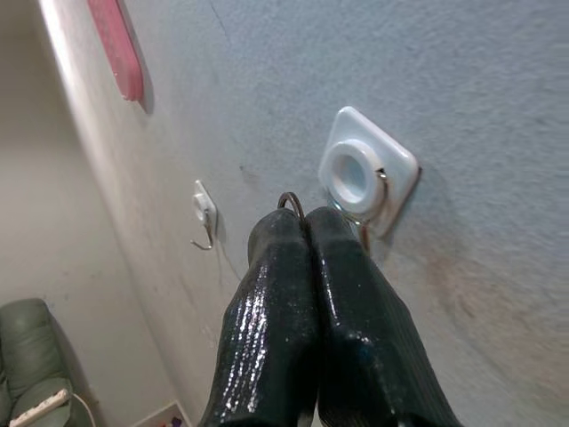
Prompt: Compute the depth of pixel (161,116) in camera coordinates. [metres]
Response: 0.371 m.

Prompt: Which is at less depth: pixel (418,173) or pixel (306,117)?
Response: Pixel (418,173).

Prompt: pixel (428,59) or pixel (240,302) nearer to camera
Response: Pixel (240,302).

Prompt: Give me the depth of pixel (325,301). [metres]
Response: 0.063 m.

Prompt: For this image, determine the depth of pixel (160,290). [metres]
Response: 0.809 m.

